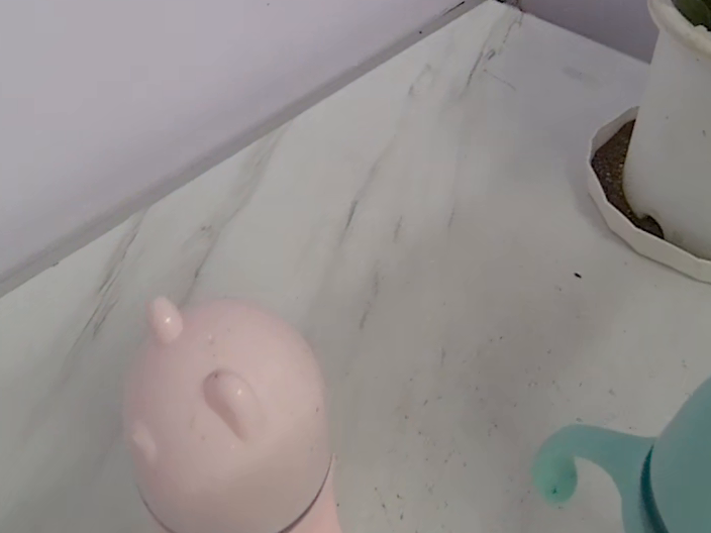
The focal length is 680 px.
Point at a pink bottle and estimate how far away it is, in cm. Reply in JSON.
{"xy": [228, 439], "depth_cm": 19.1}
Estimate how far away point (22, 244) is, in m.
0.50
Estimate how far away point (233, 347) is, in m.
0.20
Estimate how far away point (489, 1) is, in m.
0.69
